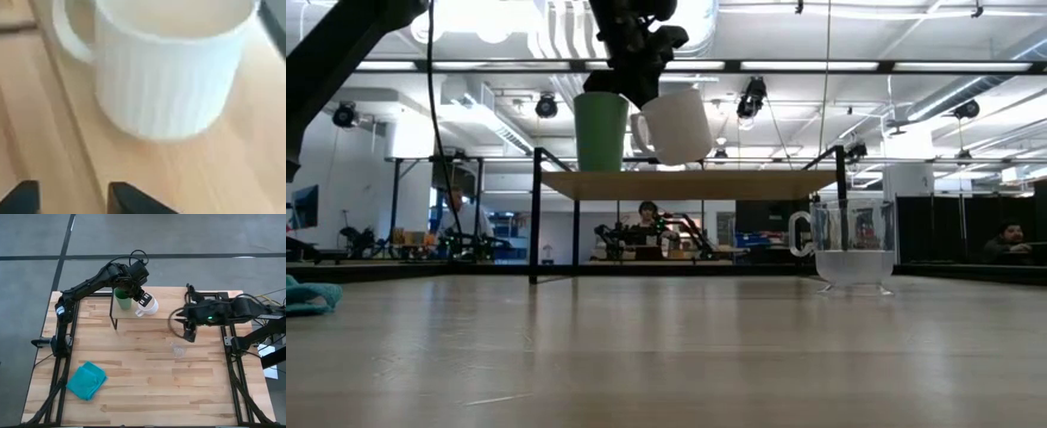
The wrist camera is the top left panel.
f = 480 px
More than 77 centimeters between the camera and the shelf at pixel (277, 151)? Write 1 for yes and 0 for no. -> 0
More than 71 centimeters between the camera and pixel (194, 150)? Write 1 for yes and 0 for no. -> 0
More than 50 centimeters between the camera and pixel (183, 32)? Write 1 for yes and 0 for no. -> 0
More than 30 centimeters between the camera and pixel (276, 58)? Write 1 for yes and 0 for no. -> 1
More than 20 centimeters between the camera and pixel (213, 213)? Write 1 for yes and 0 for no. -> 1
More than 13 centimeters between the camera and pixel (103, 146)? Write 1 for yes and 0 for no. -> 1
